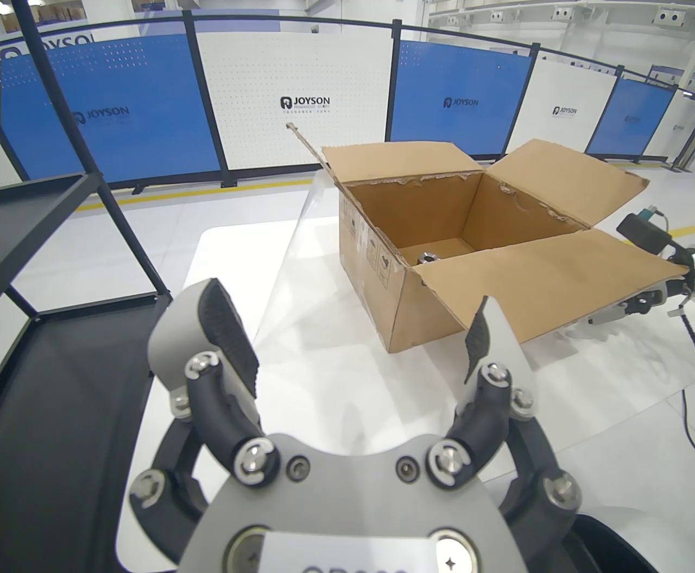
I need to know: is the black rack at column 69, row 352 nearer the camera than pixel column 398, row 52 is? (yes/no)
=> yes
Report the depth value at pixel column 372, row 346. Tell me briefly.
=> Around 38.3 cm.
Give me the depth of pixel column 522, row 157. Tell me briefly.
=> That's 48.5 cm.
